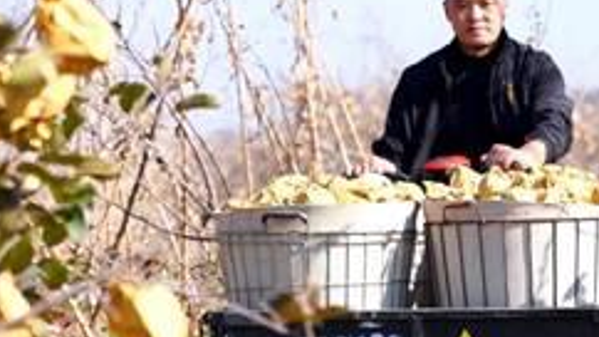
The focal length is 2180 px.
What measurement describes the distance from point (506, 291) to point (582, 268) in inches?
8.2

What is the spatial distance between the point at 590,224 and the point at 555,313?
251 mm

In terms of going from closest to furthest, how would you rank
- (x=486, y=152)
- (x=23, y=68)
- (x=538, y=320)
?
(x=23, y=68), (x=538, y=320), (x=486, y=152)

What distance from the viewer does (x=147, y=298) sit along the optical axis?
2777 mm

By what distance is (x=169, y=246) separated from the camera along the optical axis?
861 centimetres

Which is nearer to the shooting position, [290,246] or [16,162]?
[16,162]

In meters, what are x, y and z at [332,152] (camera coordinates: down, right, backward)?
(-0.07, 0.14, -9.20)

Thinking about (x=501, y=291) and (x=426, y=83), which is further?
(x=426, y=83)

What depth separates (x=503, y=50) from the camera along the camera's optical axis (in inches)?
260

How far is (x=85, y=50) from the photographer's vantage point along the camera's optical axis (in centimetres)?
275

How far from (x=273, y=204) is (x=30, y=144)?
8.93 ft

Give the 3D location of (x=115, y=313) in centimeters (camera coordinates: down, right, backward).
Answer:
(19, -24, -281)

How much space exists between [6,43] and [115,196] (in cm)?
545

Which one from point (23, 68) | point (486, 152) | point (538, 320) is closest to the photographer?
point (23, 68)

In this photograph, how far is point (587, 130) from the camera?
27.3 metres

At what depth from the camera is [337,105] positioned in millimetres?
9182

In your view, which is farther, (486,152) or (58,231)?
(486,152)

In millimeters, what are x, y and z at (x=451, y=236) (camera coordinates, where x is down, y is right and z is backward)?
(177, 395, -5643)

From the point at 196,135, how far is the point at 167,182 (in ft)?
3.40

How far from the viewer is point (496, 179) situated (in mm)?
5655

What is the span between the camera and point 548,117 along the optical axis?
6359mm

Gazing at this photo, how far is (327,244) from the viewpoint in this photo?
559 cm

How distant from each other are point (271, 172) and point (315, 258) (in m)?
3.54
